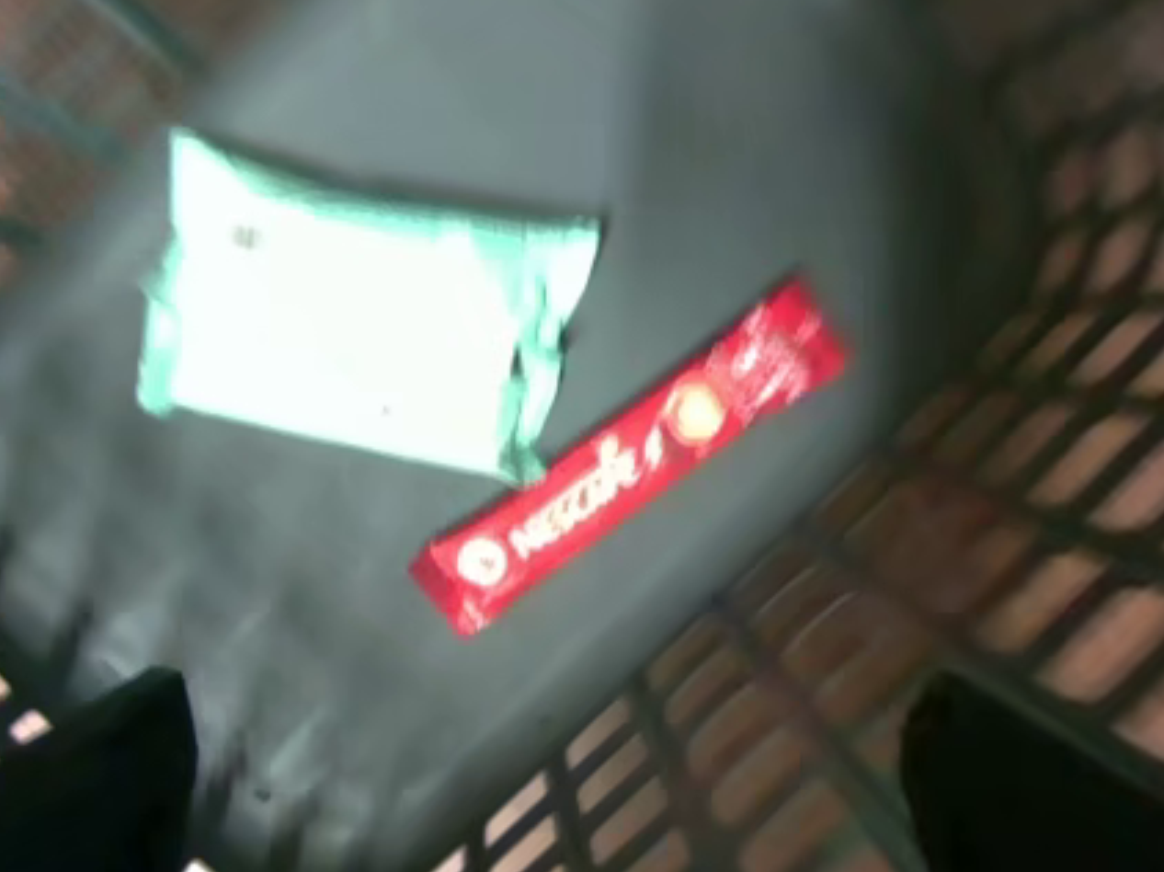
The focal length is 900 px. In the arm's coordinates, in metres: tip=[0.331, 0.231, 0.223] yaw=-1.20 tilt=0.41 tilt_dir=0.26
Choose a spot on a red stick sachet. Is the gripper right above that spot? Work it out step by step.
Red stick sachet: at (776, 357)
Spot straight below the gripper: (510, 481)
Offset right in the image ~ 0.085 m
Offset up in the image ~ 0.040 m
Image right, in the arm's axes = (cos(yaw), sin(yaw)) = (cos(-1.20), sin(-1.20)) = (0.362, -0.932)
Image up, in the arm's axes = (-sin(yaw), cos(yaw)) = (0.932, 0.362)
Move = offset right * image right + offset up * image up = 0.085 * (0.362, -0.932) + 0.040 * (0.932, 0.362) = (0.068, -0.065) m
Target = tip + move = (0.331, 0.231) + (0.068, -0.065) = (0.399, 0.166) m
Length of the move = sqrt(0.068**2 + (-0.065)**2) = 0.094 m
Lined up (within 0.02 m)? 0.094 >= 0.02, so no
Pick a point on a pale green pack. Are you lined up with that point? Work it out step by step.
Pale green pack: at (359, 315)
Spot straight below the gripper: (510, 481)
Offset right in the image ~ -0.046 m
Offset up in the image ~ 0.051 m
Image right, in the arm's axes = (cos(yaw), sin(yaw)) = (cos(-1.20), sin(-1.20)) = (0.362, -0.932)
Image up, in the arm's axes = (-sin(yaw), cos(yaw)) = (0.932, 0.362)
Move = offset right * image right + offset up * image up = -0.046 * (0.362, -0.932) + 0.051 * (0.932, 0.362) = (0.031, 0.061) m
Target = tip + move = (0.331, 0.231) + (0.031, 0.061) = (0.362, 0.292) m
Length of the move = sqrt(0.031**2 + 0.061**2) = 0.068 m
Lined up (within 0.02 m)? 0.068 >= 0.02, so no
